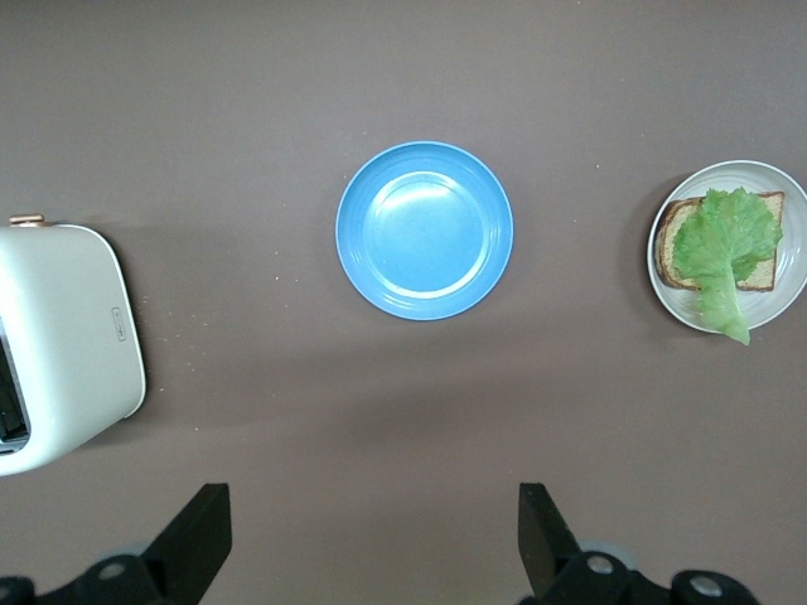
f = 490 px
[request] I'm trying to aim at the blue plate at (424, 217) — tell me the sideways and up/down shift. In millimeters, please. A rough figure will do. Return JSON. Count left and down as positive.
[reply] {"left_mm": -29, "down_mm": -130}
[request] Looking at the image, is the toaster situated on the gripper's left or right? Return JSON.
[reply] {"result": "left"}
[request] How much farther forward along the gripper's axis is the blue plate than the fingertips in millimeters? A rough figure will do. Return JSON.
[reply] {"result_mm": 410}
[request] how far away is the toaster from the camera in this shot
In millimeters, please. A rough figure will do. Return JSON.
[reply] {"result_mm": 453}
